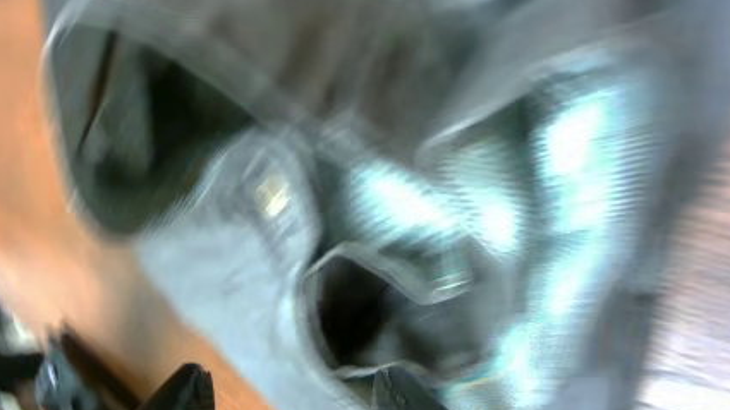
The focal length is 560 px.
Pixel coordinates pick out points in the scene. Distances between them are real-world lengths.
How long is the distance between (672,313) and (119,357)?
41.3 cm

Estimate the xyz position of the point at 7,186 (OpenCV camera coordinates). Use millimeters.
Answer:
(-392, -20, 564)

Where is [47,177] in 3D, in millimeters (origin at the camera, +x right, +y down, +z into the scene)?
(-299, -26, 489)

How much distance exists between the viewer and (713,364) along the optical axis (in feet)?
0.61

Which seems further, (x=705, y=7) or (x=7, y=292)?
(x=7, y=292)

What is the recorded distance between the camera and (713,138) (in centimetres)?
17.6

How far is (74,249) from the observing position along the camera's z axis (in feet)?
1.56

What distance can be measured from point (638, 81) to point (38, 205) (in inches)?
20.91

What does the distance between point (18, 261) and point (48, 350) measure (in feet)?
0.51

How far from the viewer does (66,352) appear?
1.533 ft

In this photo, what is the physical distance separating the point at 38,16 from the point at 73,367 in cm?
30.5

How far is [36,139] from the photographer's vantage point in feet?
1.61

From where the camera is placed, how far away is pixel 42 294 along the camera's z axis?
547 mm

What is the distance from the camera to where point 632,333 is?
200 mm

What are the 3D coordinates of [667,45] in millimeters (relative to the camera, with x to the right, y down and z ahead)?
(83, -45, 165)

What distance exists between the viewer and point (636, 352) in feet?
0.66

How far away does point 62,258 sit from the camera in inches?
19.58

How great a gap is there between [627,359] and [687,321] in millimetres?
24
